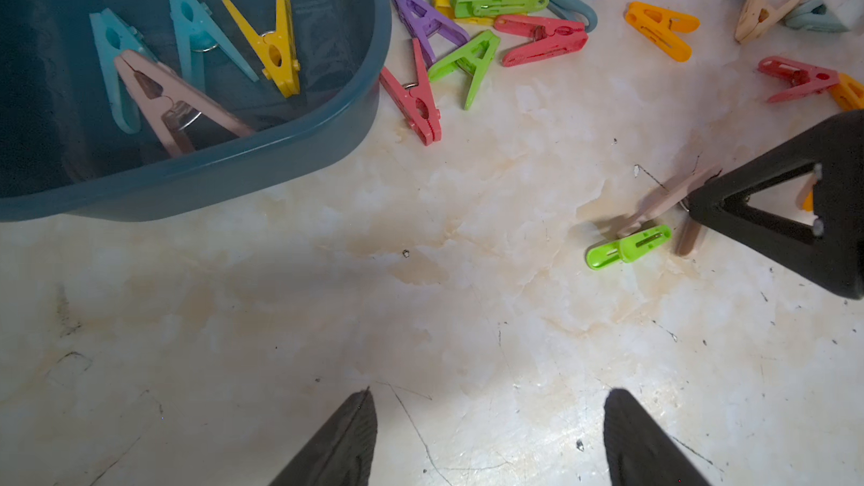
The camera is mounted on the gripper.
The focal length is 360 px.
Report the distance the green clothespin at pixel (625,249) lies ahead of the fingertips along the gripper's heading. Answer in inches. Approx. 4.1 in.
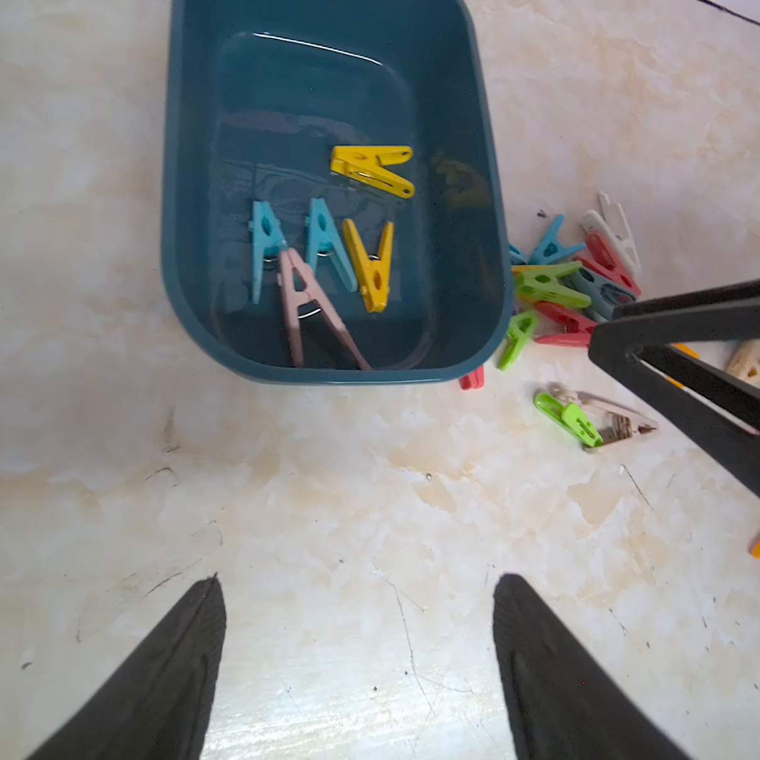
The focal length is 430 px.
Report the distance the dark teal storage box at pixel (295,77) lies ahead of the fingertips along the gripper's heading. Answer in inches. Approx. 10.5 in.
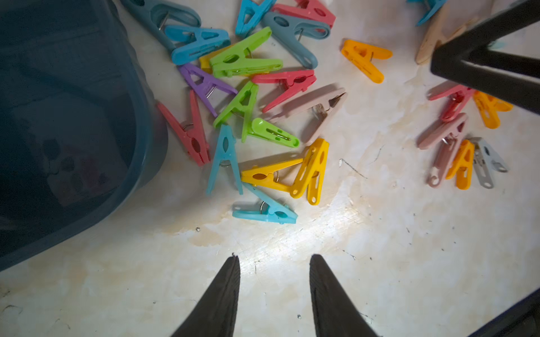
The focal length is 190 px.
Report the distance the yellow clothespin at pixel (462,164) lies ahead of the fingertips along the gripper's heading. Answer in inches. Approx. 4.6 in.
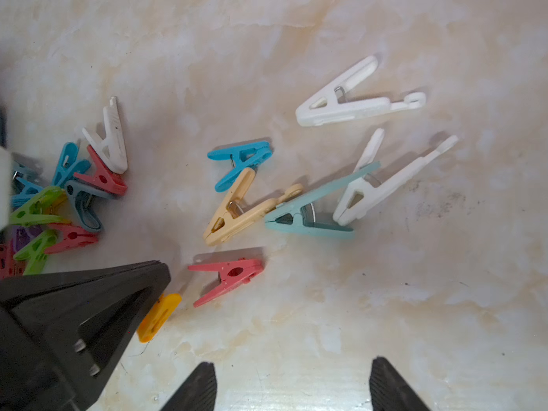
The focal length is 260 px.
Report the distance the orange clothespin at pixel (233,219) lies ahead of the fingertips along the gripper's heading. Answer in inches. Approx. 4.3 in.
